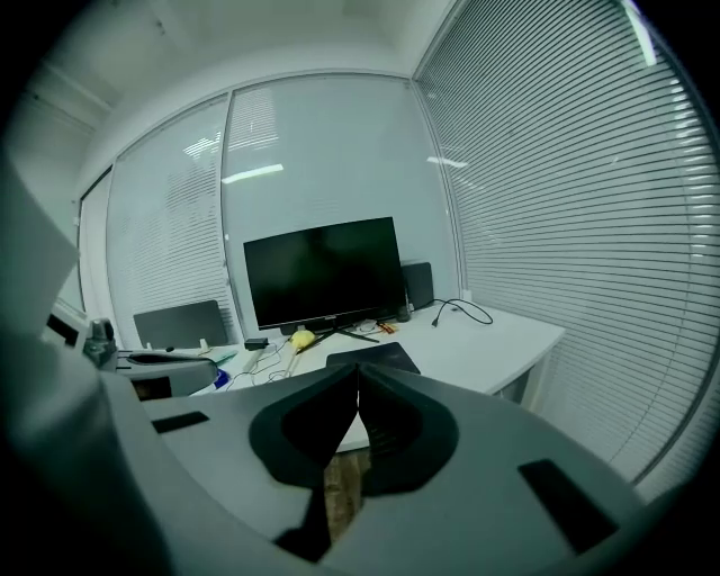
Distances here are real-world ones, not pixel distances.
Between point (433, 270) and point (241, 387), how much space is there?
99.5 centimetres

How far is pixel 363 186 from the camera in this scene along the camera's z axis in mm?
795

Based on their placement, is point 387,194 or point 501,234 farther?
point 387,194

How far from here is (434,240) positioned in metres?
0.891

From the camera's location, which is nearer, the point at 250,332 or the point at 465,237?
the point at 250,332

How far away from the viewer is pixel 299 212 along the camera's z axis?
0.755 m

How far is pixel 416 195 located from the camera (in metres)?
0.849

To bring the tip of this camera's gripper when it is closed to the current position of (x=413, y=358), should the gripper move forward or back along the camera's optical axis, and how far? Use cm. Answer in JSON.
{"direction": "forward", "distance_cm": 36.8}

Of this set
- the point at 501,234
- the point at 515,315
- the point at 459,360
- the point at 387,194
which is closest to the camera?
the point at 459,360

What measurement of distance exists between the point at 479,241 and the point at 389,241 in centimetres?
53.1

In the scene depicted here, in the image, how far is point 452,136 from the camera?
2.344 feet

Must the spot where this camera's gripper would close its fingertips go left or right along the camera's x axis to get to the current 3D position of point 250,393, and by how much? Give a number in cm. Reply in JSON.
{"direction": "left", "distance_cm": 4.2}

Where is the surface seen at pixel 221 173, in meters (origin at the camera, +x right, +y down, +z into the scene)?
(-0.747, -0.590, 0.644)

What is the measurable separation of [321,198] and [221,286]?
663mm

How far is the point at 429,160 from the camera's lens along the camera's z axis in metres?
0.842

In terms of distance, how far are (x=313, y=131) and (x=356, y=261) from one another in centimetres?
79.2

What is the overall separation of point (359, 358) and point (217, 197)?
39.53 inches

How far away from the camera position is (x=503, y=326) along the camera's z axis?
1.706 feet

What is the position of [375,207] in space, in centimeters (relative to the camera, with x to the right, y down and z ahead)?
(6.6, -39.5, 81.7)

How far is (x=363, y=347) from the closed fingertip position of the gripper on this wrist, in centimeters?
51.1

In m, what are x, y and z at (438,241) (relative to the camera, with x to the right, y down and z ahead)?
(0.430, -0.248, 0.895)

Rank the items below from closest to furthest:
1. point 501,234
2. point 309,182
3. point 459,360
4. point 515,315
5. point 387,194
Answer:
point 459,360 < point 515,315 < point 501,234 < point 309,182 < point 387,194

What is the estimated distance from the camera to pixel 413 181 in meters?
0.838

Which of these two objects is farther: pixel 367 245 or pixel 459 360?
pixel 367 245

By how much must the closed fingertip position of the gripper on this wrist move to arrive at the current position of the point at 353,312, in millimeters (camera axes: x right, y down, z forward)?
(-25, 52, 539)

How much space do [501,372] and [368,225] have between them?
2.075 ft

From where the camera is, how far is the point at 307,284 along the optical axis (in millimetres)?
621
